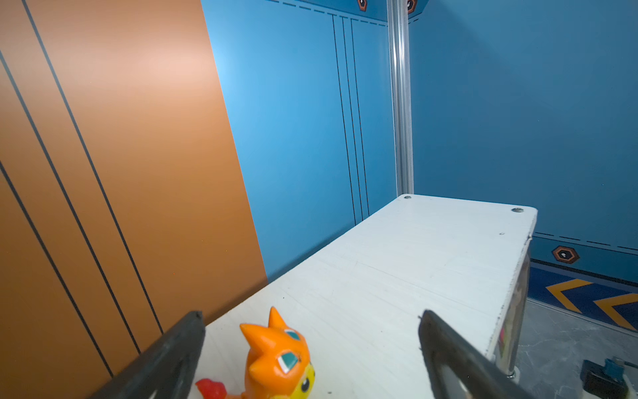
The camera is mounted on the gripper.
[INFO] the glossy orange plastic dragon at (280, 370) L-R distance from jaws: 16 millimeters left
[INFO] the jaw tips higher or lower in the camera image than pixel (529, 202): lower
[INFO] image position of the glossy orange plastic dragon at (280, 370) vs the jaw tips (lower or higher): lower
